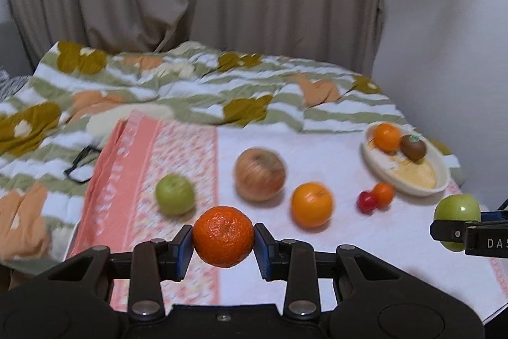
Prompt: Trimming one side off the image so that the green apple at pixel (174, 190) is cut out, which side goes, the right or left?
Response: left

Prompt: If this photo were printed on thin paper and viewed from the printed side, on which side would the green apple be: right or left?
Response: left

